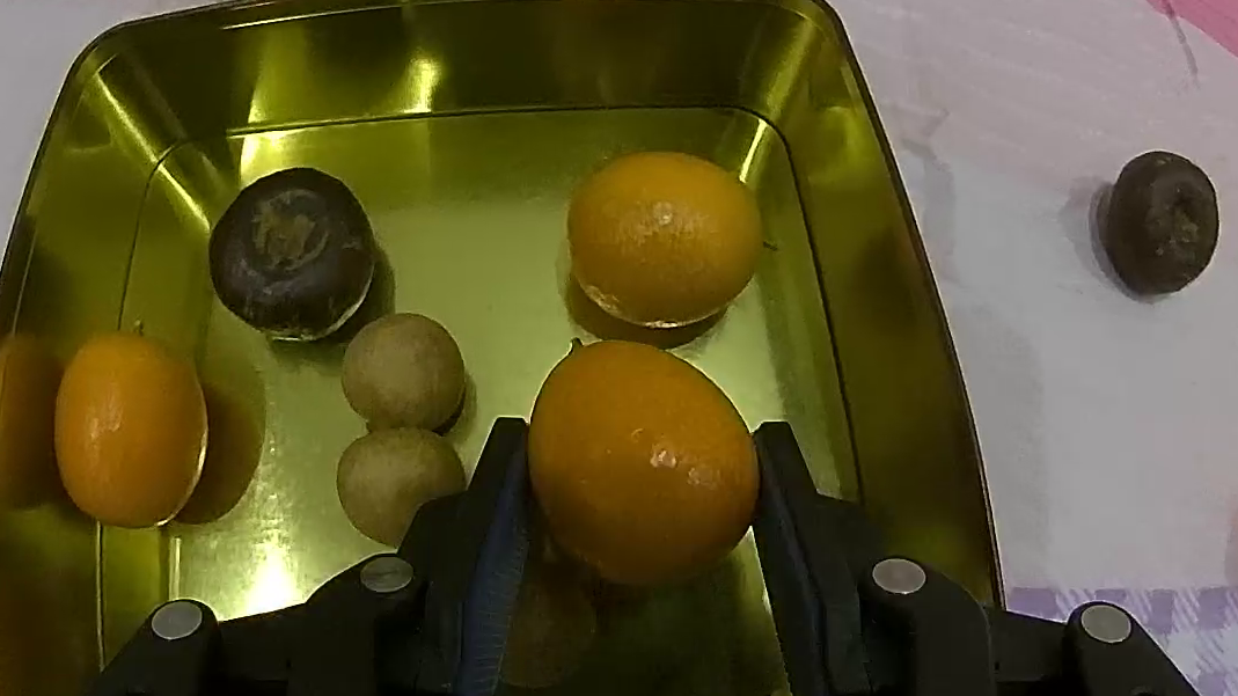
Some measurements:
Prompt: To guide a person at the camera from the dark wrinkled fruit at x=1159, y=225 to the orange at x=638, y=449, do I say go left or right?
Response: Left

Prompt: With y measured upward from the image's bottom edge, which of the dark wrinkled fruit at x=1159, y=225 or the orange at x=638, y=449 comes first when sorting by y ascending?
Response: The orange

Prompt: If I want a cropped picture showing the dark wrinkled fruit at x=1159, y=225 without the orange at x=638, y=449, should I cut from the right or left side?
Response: Left

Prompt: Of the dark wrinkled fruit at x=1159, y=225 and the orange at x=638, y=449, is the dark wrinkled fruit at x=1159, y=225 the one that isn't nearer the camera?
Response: Yes

